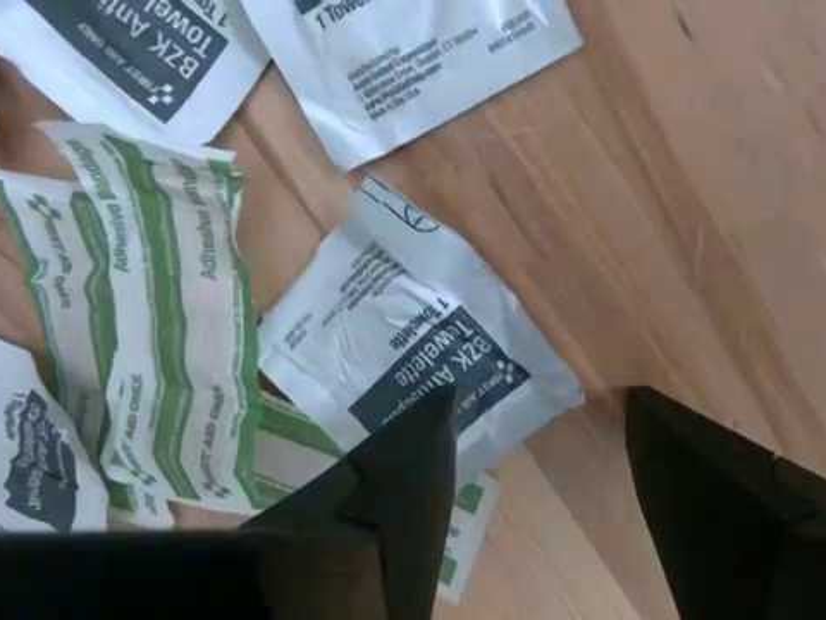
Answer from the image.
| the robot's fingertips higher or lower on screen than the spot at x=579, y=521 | Higher. |
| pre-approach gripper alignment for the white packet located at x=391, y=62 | Left 1.1 inches, up 2.4 inches. |
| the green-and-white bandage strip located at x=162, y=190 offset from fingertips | Left 2.9 inches, up 1.6 inches, forward 0.4 inches. |
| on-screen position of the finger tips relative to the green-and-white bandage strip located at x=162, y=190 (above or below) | Below. |
